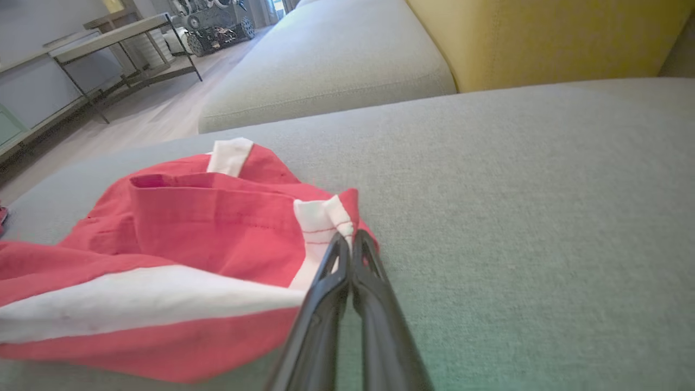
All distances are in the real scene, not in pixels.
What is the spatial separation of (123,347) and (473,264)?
0.190 m

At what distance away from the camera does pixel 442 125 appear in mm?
272

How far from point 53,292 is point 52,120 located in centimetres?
259.9

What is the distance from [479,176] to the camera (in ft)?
0.683

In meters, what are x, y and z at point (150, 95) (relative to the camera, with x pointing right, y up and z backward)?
(-1.590, 0.984, -2.098)

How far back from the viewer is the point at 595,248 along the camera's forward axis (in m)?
0.153

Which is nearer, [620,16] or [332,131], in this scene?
[332,131]

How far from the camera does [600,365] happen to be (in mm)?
117

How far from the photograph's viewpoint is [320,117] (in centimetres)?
35.6

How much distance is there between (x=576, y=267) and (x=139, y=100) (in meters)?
2.765

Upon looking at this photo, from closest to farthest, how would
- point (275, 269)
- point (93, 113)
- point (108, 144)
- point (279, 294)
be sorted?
point (279, 294) < point (275, 269) < point (108, 144) < point (93, 113)

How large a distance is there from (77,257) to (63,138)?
261.7cm

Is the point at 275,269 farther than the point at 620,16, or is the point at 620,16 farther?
the point at 620,16

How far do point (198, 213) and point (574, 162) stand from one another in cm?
27.0

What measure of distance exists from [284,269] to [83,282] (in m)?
0.106

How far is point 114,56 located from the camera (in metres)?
2.214

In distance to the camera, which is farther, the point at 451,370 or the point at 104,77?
the point at 104,77

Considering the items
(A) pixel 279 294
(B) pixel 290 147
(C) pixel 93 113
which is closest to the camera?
(A) pixel 279 294

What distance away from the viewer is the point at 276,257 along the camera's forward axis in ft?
0.461

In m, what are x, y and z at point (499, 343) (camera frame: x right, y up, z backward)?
(0.076, -0.063, -0.132)

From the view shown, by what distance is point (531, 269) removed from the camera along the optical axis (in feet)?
0.500

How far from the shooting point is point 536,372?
4.78 inches

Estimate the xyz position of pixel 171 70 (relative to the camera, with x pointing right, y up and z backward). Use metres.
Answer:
(-1.767, 1.471, -2.606)
